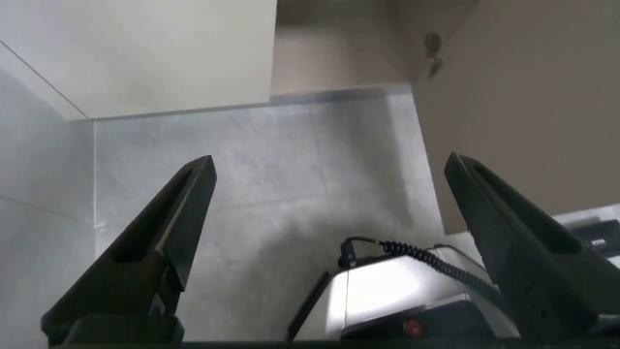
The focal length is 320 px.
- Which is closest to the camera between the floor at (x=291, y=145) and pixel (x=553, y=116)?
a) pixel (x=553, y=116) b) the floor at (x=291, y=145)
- a) pixel (x=553, y=116)
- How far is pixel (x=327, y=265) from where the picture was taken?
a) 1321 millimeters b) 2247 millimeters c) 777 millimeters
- c) 777 millimeters
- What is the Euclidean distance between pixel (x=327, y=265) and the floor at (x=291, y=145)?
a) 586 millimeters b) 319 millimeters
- b) 319 millimeters
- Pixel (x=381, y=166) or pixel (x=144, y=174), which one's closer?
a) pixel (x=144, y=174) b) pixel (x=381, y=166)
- a) pixel (x=144, y=174)
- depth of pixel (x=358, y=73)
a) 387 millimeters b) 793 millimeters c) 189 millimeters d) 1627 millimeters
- b) 793 millimeters
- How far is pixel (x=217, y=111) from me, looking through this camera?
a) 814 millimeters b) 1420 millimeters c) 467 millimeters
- a) 814 millimeters
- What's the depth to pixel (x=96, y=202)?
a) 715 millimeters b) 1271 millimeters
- a) 715 millimeters
